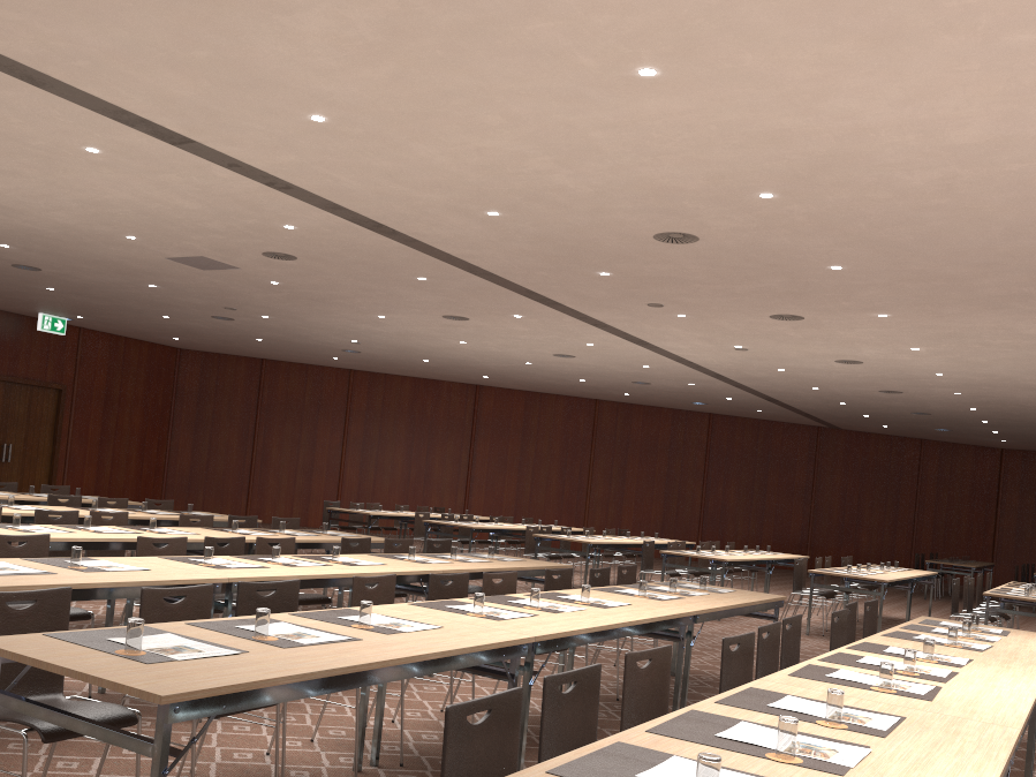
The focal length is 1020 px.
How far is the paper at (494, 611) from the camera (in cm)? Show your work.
Edges: (447, 605), (531, 617)
True size ≈ 46.1 cm
Size in pixels = √((531 − 447)² + (617 − 605)²) = 85 px
Distance = focal length × true size ÷ size in pixels = 1020 × 46.1 ÷ 85 = 553.2 cm
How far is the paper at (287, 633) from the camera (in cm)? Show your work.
Edges: (237, 626), (348, 640)
True size ≈ 46.1 cm
Size in pixels = √((348 − 237)² + (640 − 626)²) = 112 px
Distance = focal length × true size ÷ size in pixels = 1020 × 46.1 ÷ 112 = 419.8 cm
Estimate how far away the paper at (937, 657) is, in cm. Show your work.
Edges: (885, 649), (968, 663)
True size ≈ 45.5 cm
Size in pixels = √((968 − 885)² + (663 − 649)²) = 84 px
Distance = focal length × true size ÷ size in pixels = 1020 × 45.5 ÷ 84 = 552.5 cm
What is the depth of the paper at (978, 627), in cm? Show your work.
Edges: (939, 622), (1009, 633)
True size ≈ 51.4 cm
Size in pixels = √((1009 − 939)² + (633 − 622)²) = 71 px
Distance = focal length × true size ÷ size in pixels = 1020 × 51.4 ÷ 71 = 738.4 cm
